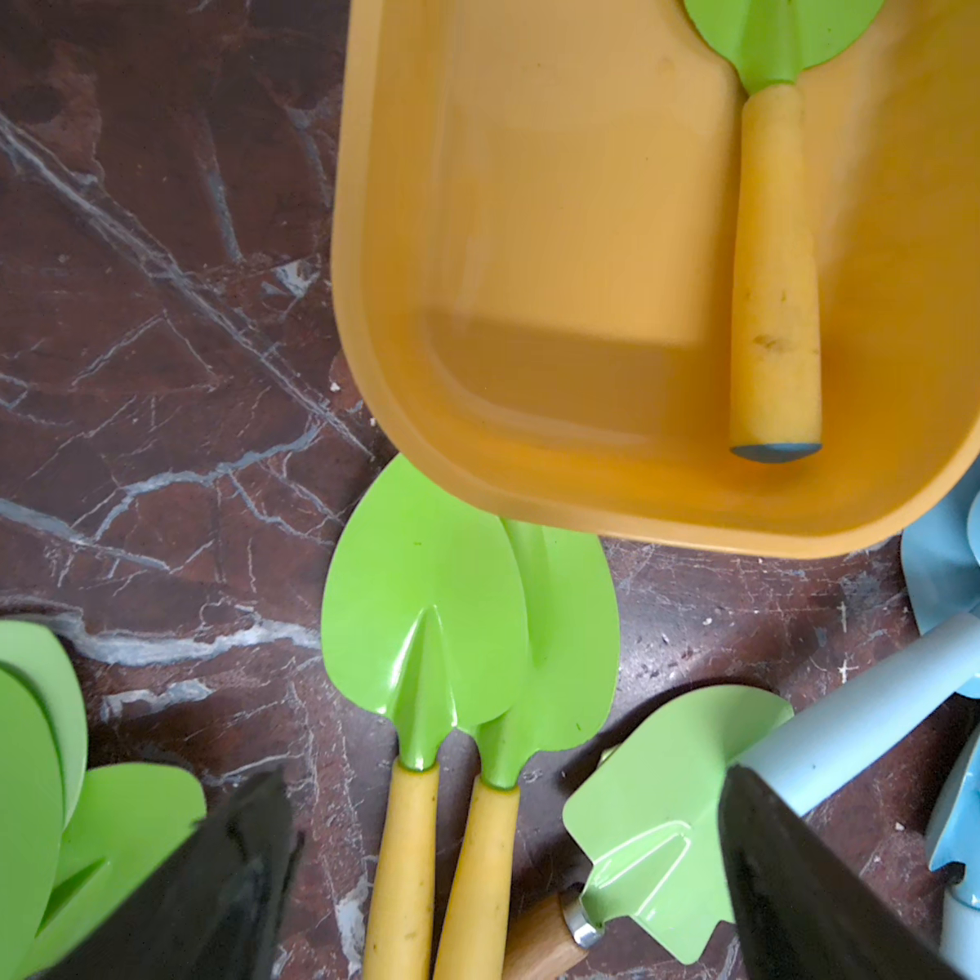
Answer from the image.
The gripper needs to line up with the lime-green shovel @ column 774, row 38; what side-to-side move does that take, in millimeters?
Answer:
Around 81mm right.
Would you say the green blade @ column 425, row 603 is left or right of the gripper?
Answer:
Left!
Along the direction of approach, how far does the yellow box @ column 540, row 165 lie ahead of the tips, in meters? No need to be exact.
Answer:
Around 0.13m to go.
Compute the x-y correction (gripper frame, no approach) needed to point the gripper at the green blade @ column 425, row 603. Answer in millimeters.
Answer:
It's 26mm left and 31mm down in the gripper's frame.
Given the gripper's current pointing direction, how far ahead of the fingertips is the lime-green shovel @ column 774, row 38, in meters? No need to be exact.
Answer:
The lime-green shovel @ column 774, row 38: 0.14m.
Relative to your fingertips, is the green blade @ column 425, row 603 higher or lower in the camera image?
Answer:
The green blade @ column 425, row 603 is higher in the camera image.
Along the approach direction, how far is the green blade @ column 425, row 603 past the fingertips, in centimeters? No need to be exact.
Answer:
Around 9cm to go.
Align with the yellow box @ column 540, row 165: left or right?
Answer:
I'm going with right.
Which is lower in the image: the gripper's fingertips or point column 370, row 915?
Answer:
Point column 370, row 915 is lower in the image.
